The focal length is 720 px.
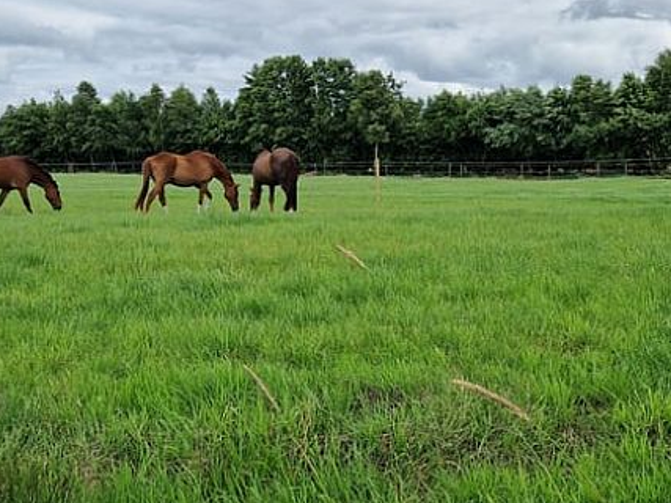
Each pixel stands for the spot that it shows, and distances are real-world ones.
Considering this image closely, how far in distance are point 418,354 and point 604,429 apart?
1.32 m

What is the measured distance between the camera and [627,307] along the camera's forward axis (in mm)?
5677

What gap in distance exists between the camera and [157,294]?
6.41m

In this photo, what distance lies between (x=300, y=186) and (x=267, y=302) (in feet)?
116

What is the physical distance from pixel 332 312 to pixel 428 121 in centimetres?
7118

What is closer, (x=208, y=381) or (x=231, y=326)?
(x=208, y=381)

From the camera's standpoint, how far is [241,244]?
33.2 ft

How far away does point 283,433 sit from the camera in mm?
3326

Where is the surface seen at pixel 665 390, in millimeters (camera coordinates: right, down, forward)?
(1691, 711, 3801)

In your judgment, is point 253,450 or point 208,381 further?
point 208,381

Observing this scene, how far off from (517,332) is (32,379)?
123 inches

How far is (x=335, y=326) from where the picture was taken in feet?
17.0

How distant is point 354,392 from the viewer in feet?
12.7

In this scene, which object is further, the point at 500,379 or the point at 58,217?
the point at 58,217

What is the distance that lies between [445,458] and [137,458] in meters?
1.33

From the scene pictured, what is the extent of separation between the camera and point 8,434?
3.29 m

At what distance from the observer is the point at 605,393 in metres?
3.79

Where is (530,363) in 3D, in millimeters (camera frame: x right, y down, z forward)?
(1123, 646, 4242)

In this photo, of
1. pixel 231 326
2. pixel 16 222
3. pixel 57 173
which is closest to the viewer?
pixel 231 326

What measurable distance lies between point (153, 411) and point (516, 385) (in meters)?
1.88

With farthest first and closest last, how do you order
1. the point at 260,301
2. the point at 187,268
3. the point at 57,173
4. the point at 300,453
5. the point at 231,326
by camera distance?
the point at 57,173 > the point at 187,268 > the point at 260,301 > the point at 231,326 > the point at 300,453

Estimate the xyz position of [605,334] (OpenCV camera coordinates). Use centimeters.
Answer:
(179, 54, 488)

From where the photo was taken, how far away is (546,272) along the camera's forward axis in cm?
734
